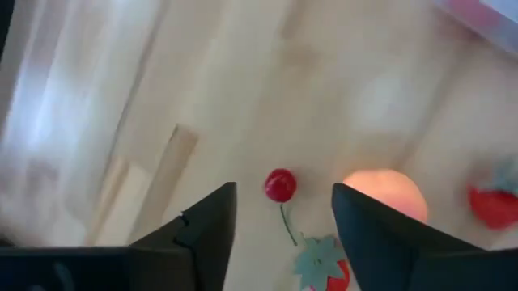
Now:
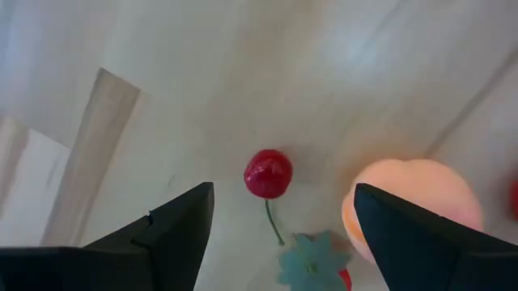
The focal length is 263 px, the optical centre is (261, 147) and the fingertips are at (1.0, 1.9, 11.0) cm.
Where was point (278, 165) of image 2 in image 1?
[286, 177]
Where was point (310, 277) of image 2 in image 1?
[316, 268]
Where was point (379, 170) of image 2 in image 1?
[356, 177]
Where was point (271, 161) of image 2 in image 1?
[281, 174]
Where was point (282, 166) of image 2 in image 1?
[288, 178]
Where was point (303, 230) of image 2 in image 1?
[311, 234]
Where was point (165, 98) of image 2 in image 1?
[215, 138]
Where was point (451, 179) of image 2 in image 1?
[406, 183]
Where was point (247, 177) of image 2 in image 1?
[266, 188]
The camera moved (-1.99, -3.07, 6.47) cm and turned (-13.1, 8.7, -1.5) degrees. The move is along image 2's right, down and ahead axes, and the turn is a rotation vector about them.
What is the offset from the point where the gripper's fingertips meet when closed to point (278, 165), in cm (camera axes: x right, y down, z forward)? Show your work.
Match in image 1: (286, 177)
Lens distortion: small
With the camera's turn undone = (286, 177) rotated by (13.1, -8.7, 1.5) degrees = (246, 117)
Parallax in y = 117 - 165 = -48 px
Pixels from centre = 117 - 147 = -30 px
Depth = (focal length · move down - pixels from centre · move ahead) / parallax = (263 · (-3.07) - (-30) · 6.47) / (-48) = (-807.41 - (-194.1)) / (-48) = -613.31 / (-48) = 12.8 cm
Right of the camera = (x - centre x) · depth / focal length = (278 - 261) · 12.8 / 263 = 0.8 cm
Down from the camera = (y - centre y) · depth / focal length = (165 - 147) · 12.8 / 263 = 0.9 cm
From the fingertips = (right, down, depth) - fingertips = (0.8, 0.9, 12.8) - (1.0, 1.9, 11.0) = (-0.2, -1.0, 1.8) cm
If I closed now, would that point be between the fingertips? no
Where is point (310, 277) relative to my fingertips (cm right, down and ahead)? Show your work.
Match in image 1: (316, 268)
Lens distortion: small
With the camera's turn undone = (316, 268) rotated by (13.1, -8.7, 1.5) degrees = (271, 200)
Parallax in y = 200 - 277 = -77 px
Pixels from centre = 200 - 147 = 53 px
Depth = (focal length · move down - pixels from centre · move ahead) / parallax = (263 · (-3.07) - 53 · 6.47) / (-77) = (-807.41 - 342.91) / (-77) = -1150.32 / (-77) = 14.9 cm
Right of the camera = (x - centre x) · depth / focal length = (310 - 261) · 14.9 / 263 = 2.8 cm
Down from the camera = (y - centre y) · depth / focal length = (277 - 147) · 14.9 / 263 = 7.4 cm
From the fingertips = (right, down, depth) - fingertips = (2.8, 7.4, 14.9) - (1.0, 1.9, 11.0) = (1.8, 5.5, 3.9) cm
If I closed now, would that point be between the fingertips? no
